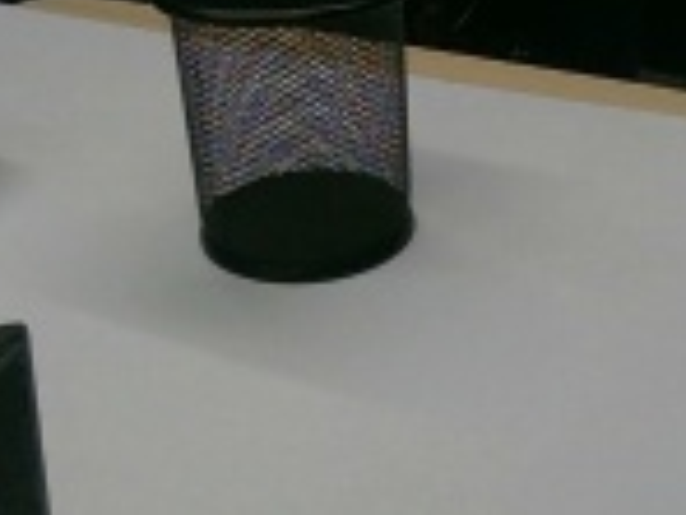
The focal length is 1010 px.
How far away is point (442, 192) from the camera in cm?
42.2

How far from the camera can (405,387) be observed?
0.308 metres

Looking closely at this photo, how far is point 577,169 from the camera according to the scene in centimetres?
43.4

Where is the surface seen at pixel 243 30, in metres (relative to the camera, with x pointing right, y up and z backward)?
(-0.030, 0.071, -0.322)

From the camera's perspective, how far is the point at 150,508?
27.1 cm

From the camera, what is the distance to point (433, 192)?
42.2 cm

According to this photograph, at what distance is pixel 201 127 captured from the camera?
35.3 centimetres

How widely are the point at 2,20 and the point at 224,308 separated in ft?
1.287

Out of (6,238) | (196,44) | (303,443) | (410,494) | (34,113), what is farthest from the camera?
(34,113)

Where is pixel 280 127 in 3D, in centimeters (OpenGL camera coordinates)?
(-2.0, 4.3, -33.8)

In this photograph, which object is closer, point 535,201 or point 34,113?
point 535,201

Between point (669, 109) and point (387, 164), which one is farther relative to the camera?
point (669, 109)

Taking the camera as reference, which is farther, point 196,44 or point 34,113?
point 34,113

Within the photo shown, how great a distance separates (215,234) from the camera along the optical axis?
37.4 cm

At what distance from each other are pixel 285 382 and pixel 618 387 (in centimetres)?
10.3

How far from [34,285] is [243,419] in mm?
118

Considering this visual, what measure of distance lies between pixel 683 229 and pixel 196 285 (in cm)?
18.6

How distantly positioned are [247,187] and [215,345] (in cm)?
5.6

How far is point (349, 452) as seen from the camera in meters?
0.284

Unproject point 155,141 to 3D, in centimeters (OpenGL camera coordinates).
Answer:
(-8.7, 5.4, -48.8)

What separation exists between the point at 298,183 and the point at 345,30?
5.5 centimetres

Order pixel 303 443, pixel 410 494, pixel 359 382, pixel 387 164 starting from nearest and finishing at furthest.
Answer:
1. pixel 410 494
2. pixel 303 443
3. pixel 359 382
4. pixel 387 164

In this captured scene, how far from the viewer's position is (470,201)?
0.414 meters
